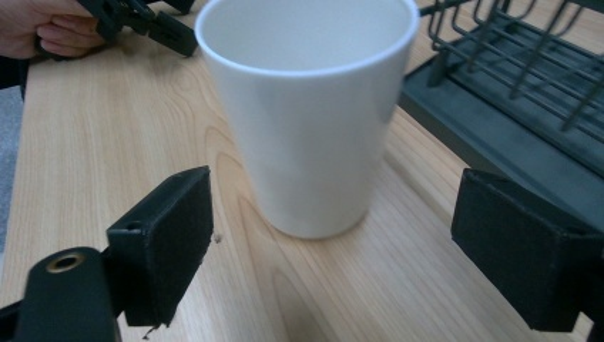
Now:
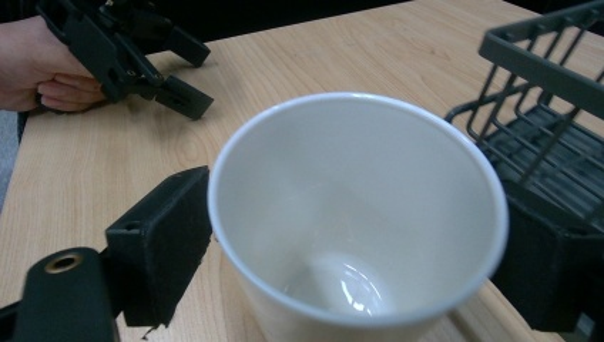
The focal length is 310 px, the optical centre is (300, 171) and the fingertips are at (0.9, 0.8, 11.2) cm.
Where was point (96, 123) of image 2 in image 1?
[94, 66]
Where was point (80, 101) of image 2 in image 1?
[78, 46]
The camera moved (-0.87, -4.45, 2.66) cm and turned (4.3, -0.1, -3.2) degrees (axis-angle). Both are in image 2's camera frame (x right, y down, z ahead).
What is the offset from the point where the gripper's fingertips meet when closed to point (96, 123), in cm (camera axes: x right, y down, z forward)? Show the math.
Match in image 1: (94, 66)
Lens distortion: small
Corrected for the turn = (94, 66) rotated by (-4.3, 0.1, 3.2) degrees = (105, 81)
Shift in y = 81 - 123 = -42 px
Pixels from centre = 81 - 171 = -90 px
Depth = (focal length * move down - pixels from centre * move ahead) / shift = (310 * (-4.45) - (-90) * 2.66) / (-42) = (-1379.5 - (-239.4)) / (-42) = -1140.1 / (-42) = 27.1 cm
Right of the camera: about -18.1 cm
Down from the camera: about -4.3 cm
Offset = (right, down, depth) - fingertips = (-18.1, -4.3, 27.1) - (0.9, 0.8, 11.2) = (-19.0, -5.1, 15.9) cm
Is that point where the fingertips would close? no
